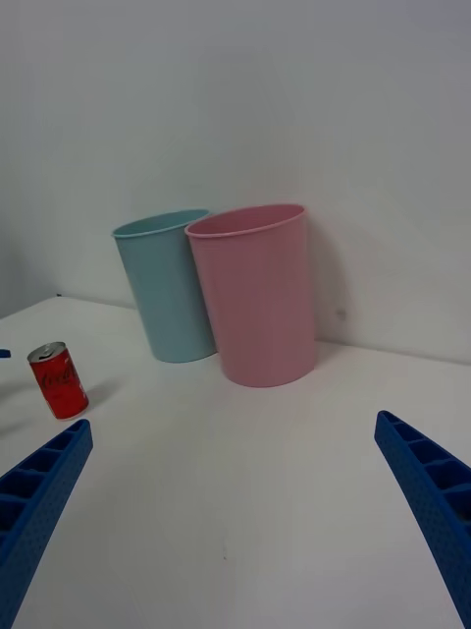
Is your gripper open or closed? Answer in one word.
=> Open
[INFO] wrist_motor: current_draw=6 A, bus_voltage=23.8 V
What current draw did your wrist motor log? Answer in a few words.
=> 6 A
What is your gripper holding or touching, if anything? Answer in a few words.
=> Nothing
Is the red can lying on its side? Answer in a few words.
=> No, it's upright
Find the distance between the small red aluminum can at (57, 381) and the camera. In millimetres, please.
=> Looks like 536 mm.
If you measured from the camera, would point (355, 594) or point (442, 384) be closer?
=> Should be point (355, 594).
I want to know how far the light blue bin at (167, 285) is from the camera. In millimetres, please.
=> Roughly 585 mm from the viewpoint.
